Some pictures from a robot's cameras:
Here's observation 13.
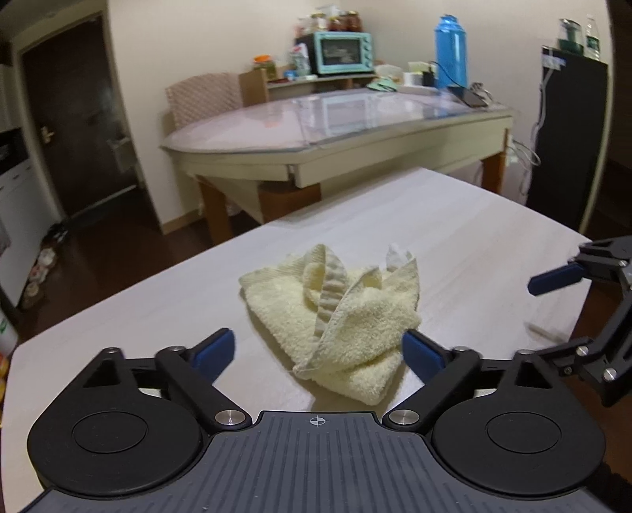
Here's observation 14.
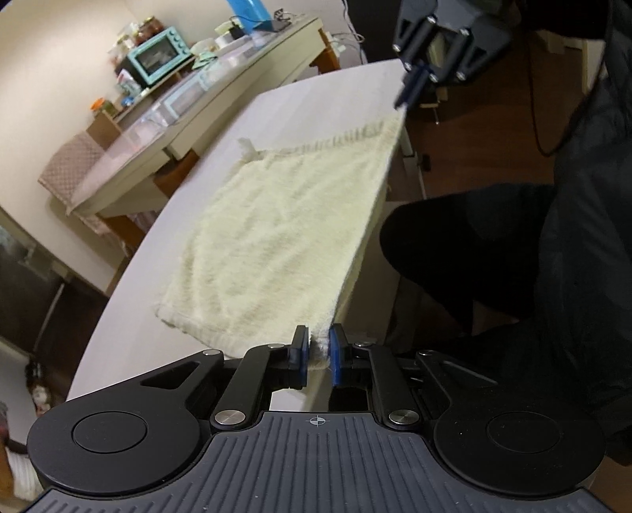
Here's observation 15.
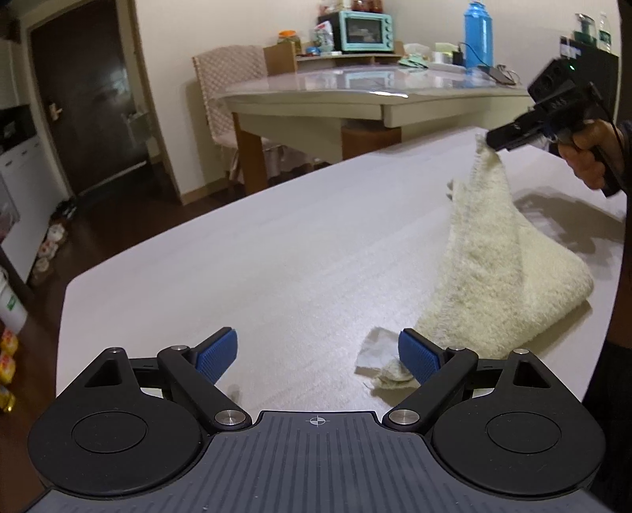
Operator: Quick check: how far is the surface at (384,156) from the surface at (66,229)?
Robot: 259.1 cm.
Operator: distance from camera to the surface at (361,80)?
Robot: 54.1 cm.
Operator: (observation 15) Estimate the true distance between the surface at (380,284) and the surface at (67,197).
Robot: 327.2 cm.
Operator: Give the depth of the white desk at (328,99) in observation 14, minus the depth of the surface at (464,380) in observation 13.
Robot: 34.5 cm.
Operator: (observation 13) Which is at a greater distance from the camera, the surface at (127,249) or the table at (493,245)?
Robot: The surface at (127,249).
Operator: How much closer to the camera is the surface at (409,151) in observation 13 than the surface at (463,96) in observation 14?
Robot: 77.2 cm.
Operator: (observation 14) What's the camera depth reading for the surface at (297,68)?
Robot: 77.4 cm.
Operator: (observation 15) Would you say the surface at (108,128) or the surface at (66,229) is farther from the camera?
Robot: The surface at (108,128).
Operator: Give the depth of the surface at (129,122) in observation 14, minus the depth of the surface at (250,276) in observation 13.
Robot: 114.2 cm.
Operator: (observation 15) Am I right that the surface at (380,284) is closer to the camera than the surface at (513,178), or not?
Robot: Yes.
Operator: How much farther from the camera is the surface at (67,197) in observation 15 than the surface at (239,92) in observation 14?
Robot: 155.9 cm.
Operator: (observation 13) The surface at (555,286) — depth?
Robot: 18.2 cm.
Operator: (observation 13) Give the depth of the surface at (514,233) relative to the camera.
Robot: 33.0 cm.
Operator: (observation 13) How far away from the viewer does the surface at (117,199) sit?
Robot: 250.8 cm.
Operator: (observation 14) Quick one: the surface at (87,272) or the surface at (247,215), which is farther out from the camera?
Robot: The surface at (87,272).
